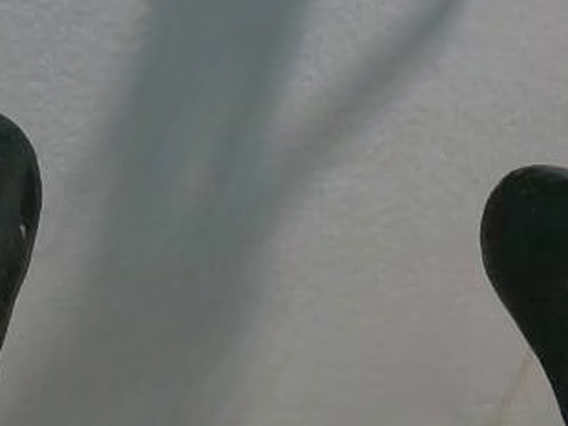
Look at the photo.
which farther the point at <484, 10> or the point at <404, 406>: The point at <404, 406>.
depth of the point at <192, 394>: 323 mm.
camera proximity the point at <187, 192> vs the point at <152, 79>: The point at <152, 79>.
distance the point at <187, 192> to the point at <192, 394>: 112 mm.
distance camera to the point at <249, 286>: 294 mm.
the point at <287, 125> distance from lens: 250 mm.
